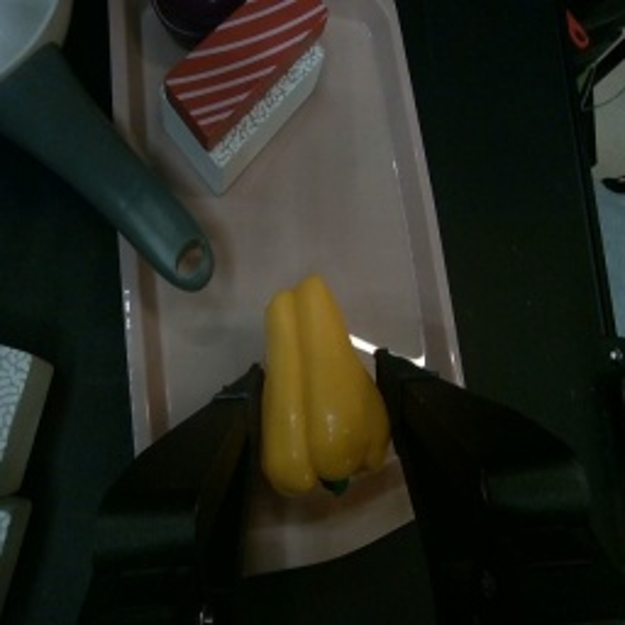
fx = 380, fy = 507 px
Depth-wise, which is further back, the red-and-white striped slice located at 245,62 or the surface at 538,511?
The red-and-white striped slice located at 245,62, I'd say.
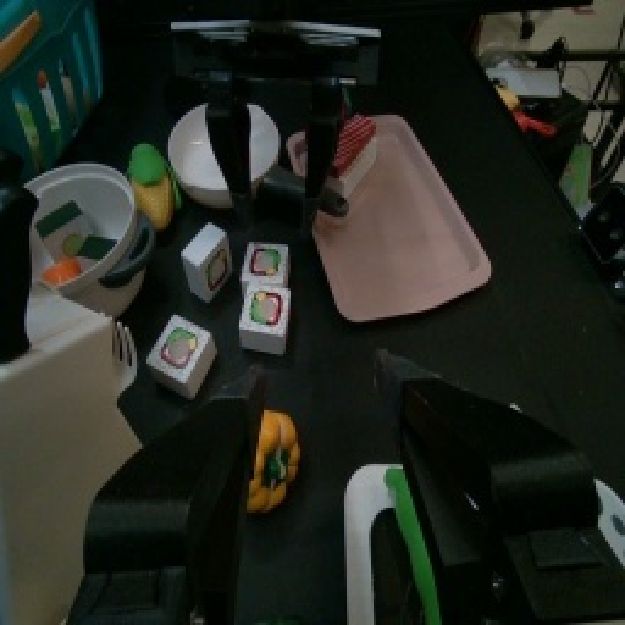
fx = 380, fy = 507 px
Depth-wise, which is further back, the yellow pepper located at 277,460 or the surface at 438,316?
The surface at 438,316, I'd say.
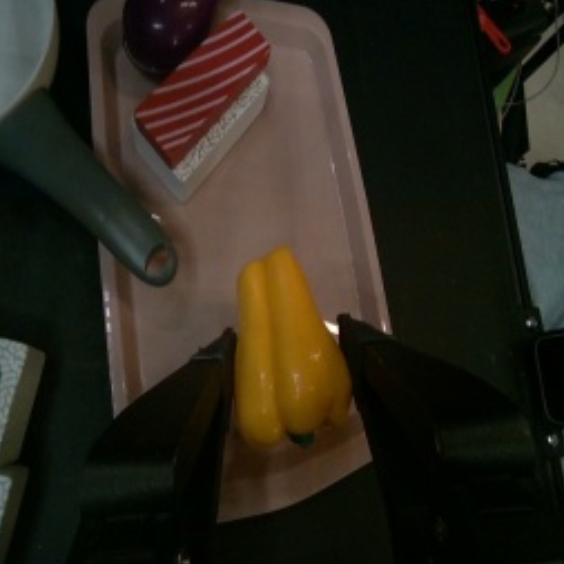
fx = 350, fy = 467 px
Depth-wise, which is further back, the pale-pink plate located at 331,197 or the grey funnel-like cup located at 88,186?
The pale-pink plate, I'd say.
